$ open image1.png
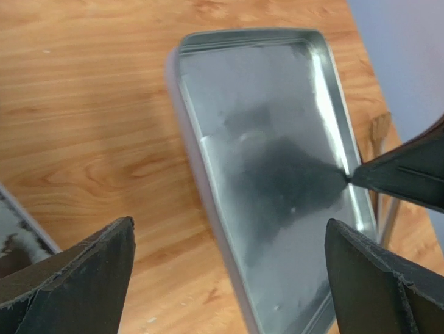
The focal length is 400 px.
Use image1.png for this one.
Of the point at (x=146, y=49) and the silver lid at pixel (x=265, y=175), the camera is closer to the silver lid at pixel (x=265, y=175).
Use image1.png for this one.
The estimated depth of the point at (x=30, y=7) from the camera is 406 millimeters.
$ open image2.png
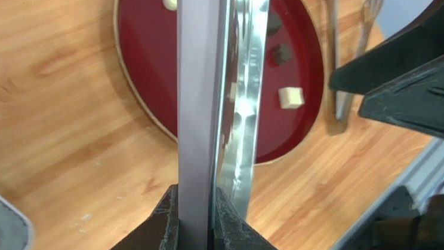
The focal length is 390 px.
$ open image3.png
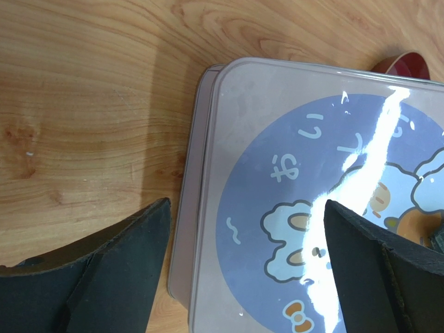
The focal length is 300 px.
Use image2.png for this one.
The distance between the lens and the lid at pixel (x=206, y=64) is 99 millimeters.
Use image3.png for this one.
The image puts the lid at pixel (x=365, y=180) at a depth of 173 millimeters.
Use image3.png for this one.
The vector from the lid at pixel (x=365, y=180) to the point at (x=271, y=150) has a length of 65 millimeters.
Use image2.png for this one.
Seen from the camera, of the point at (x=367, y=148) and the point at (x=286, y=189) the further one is the point at (x=367, y=148).
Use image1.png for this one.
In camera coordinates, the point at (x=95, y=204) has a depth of 390 millimeters.
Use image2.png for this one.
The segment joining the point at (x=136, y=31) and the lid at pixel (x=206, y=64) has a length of 365 millimeters.
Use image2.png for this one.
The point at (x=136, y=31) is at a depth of 441 millimeters.
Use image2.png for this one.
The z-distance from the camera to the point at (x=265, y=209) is 481 millimeters.
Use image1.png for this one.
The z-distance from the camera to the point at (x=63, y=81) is 405 millimeters.
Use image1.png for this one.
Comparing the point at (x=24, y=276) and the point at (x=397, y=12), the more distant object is the point at (x=397, y=12).
